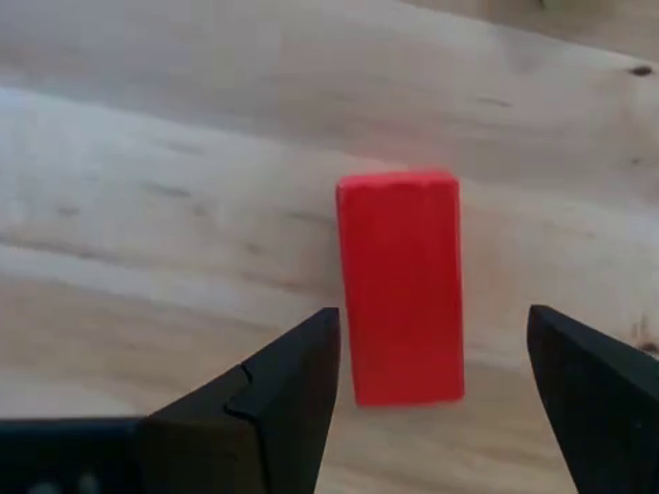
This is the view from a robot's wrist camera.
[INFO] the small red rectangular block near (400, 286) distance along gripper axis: 12 millimetres
